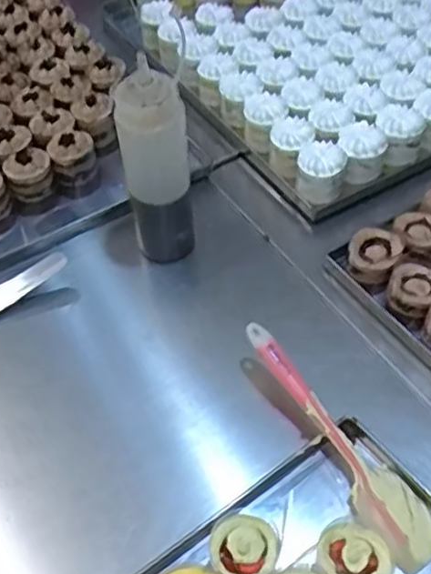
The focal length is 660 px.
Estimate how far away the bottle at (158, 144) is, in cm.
70.0
